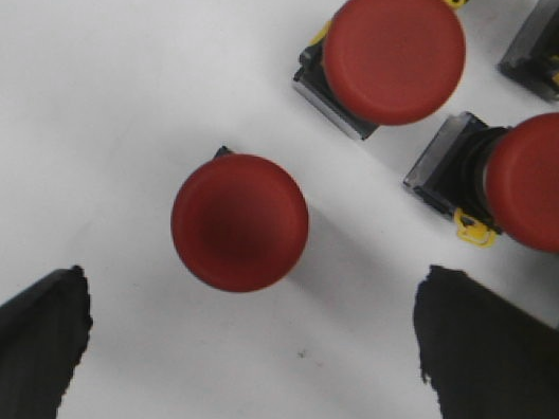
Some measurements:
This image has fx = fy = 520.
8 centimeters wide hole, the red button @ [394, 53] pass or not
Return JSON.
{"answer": true}
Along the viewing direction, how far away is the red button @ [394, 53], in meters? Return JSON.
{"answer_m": 0.14}
